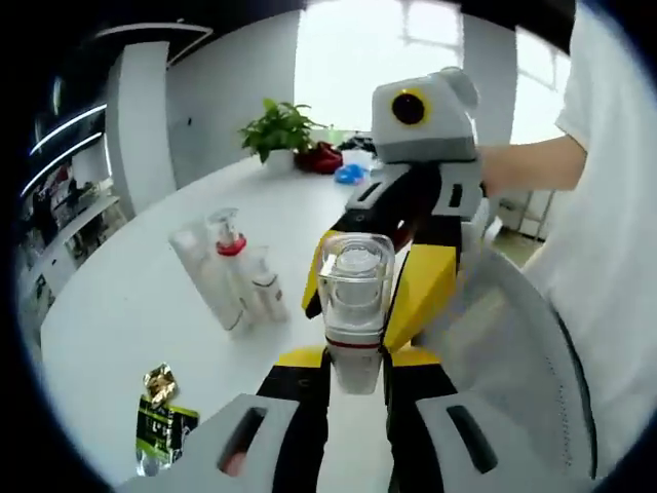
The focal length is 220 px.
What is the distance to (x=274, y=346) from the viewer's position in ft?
0.887

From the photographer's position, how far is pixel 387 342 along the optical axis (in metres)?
0.078

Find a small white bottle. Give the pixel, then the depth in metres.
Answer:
(270, 293), 0.261 metres

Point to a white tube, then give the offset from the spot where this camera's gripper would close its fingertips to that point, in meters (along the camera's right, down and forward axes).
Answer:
[204,277], offset (-0.155, -0.024, 0.073)

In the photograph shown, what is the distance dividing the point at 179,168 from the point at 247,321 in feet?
11.170

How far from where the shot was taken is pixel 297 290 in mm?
363

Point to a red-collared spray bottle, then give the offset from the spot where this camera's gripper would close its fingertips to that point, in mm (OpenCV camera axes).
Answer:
[232, 267], offset (-145, -33, 122)

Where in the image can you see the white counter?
(124, 308)

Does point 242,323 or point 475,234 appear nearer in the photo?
point 475,234

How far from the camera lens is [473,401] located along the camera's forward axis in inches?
1.99

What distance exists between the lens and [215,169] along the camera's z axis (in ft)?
7.715

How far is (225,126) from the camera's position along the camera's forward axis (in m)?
2.010

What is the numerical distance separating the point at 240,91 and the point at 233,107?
0.211 m

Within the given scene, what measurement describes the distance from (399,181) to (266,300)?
0.222 meters

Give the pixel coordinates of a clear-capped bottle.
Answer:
[355,298]

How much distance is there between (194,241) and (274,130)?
0.829 meters

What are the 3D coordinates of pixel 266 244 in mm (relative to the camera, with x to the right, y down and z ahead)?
(-189, -19, 470)

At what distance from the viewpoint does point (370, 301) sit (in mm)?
80

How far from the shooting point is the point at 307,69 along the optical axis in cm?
162.9

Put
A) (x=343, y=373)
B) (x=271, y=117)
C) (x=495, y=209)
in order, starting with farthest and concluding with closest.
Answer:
(x=495, y=209) → (x=271, y=117) → (x=343, y=373)

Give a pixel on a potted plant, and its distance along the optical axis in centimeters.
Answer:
[281, 129], 78.6 centimeters

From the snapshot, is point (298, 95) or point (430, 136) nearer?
point (430, 136)

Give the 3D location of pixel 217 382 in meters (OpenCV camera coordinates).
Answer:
(-0.175, 0.171, 0.210)
